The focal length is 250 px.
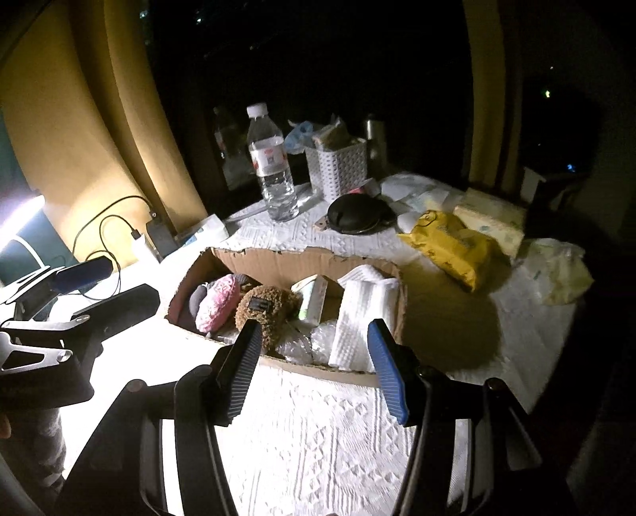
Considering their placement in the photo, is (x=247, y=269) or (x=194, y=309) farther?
(x=247, y=269)

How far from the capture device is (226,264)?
0.334m

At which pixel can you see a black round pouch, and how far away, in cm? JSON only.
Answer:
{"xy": [359, 212], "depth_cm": 38.0}

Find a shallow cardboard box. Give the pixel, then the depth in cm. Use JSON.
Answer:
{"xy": [278, 260], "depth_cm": 30.2}

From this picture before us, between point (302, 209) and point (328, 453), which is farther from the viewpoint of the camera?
point (302, 209)

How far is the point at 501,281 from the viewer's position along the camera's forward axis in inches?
11.30

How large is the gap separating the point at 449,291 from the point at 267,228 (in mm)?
330

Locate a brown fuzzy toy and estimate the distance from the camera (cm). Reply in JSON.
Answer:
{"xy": [266, 307], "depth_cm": 24.4}

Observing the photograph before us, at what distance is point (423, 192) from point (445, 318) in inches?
9.18

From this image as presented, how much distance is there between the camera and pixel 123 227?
348 millimetres

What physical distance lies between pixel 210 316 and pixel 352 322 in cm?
15.1

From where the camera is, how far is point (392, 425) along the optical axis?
193 millimetres

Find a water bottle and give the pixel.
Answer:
(274, 174)

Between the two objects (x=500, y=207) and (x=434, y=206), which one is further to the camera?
(x=434, y=206)

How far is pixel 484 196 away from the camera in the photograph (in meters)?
0.327

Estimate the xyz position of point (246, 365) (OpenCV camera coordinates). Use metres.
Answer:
(-0.029, 0.045, 0.095)

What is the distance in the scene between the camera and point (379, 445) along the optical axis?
0.589 ft

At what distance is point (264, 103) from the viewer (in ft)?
1.066

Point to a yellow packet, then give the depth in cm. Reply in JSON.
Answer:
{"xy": [448, 245], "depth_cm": 28.8}

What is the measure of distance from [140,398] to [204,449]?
0.118 feet

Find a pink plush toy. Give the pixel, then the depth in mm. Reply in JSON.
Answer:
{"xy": [216, 303], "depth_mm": 248}

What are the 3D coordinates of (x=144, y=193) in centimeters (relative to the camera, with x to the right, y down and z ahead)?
(-30.6, -11.8, 34.9)

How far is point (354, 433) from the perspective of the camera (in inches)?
7.64
